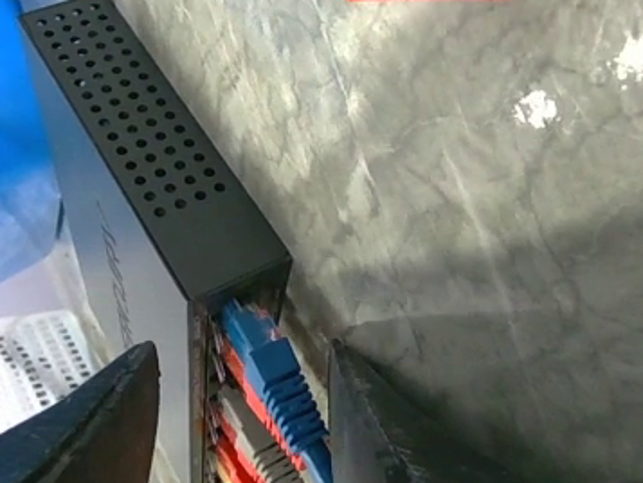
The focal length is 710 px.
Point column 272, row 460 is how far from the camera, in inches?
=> 6.3 in
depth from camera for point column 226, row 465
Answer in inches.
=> 7.9 in
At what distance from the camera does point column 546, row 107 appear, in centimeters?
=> 7.8 cm
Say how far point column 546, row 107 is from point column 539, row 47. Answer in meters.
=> 0.006 m
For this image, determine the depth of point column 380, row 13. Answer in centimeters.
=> 9.5 cm
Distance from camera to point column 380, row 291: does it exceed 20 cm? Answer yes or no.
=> no
